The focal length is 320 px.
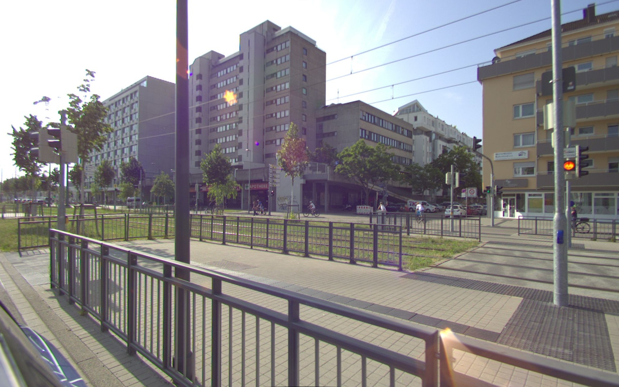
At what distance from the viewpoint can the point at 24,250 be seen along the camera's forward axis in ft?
30.4

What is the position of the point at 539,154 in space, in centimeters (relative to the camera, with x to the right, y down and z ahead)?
(2094, -324, 2868)

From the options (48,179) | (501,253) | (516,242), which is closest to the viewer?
(501,253)

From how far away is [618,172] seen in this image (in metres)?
25.3

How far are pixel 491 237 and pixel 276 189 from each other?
39370mm

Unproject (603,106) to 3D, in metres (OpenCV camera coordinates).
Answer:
(24.05, -6.72, 25.93)

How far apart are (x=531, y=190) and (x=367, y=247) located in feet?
89.3

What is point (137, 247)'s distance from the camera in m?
9.73

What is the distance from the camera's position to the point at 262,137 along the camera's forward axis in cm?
7014

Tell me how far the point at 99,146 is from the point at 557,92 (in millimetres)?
14867

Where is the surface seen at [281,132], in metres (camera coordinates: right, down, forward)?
(-4.74, -11.87, 65.96)

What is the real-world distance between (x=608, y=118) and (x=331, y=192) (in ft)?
116

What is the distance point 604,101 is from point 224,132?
69.0 metres

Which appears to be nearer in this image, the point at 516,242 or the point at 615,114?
the point at 516,242

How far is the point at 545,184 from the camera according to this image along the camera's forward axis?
28265 millimetres

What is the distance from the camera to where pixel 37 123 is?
1845cm

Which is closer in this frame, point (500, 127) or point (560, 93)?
point (560, 93)

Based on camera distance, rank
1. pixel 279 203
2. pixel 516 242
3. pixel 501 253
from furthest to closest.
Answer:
pixel 279 203
pixel 516 242
pixel 501 253

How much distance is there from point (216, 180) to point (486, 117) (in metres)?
27.4

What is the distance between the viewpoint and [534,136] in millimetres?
30284

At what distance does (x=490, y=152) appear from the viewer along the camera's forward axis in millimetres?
32524

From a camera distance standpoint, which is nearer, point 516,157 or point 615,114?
point 615,114

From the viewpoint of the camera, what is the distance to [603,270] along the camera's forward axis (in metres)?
7.38
